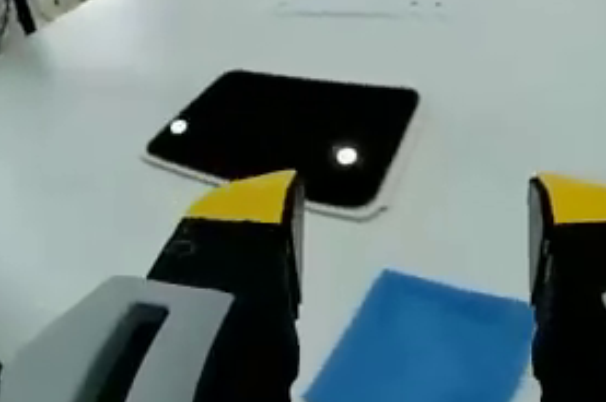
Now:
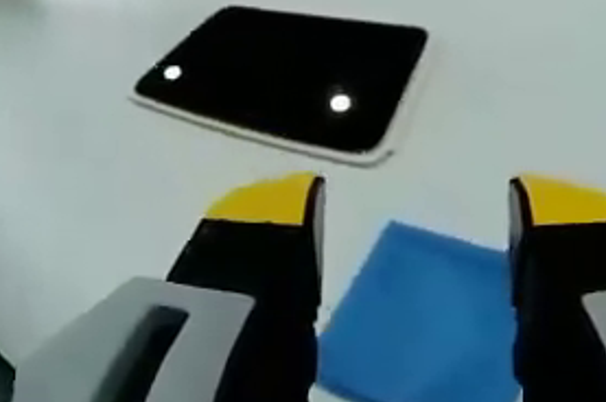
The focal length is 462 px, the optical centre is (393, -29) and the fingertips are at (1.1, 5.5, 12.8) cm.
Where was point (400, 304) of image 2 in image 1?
[394, 344]
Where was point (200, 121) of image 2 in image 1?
[208, 179]
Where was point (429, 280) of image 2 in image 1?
[422, 323]
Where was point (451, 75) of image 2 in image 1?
[442, 131]
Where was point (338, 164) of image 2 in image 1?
[334, 219]
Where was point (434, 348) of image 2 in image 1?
[426, 382]
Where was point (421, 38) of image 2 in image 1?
[412, 99]
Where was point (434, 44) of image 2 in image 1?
[425, 104]
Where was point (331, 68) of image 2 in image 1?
[328, 129]
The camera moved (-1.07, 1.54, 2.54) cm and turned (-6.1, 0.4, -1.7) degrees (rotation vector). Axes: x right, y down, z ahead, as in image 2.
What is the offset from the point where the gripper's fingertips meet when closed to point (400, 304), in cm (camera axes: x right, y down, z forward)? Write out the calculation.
In image 1: (394, 344)
Lens distortion: too large to triangulate
Estimated depth ~ 18.4 cm
Right of the camera ~ 0.3 cm
Down from the camera ~ 16.4 cm
Offset = (right, down, depth) - fingertips = (0.3, 16.4, 18.4) - (1.1, 5.5, 12.8) = (-0.8, 10.9, 5.6) cm
Would the fingertips close on that exact spot? no
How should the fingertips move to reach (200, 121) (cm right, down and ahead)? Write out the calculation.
In image 1: (208, 179)
Lens distortion: too large to triangulate
Estimated depth ~ 31.4 cm
Right of the camera ~ -14.6 cm
Down from the camera ~ 11.3 cm
Offset = (right, down, depth) - fingertips = (-14.6, 11.3, 31.4) - (1.1, 5.5, 12.8) = (-15.7, 5.8, 18.6) cm
Would the fingertips close on that exact spot? no
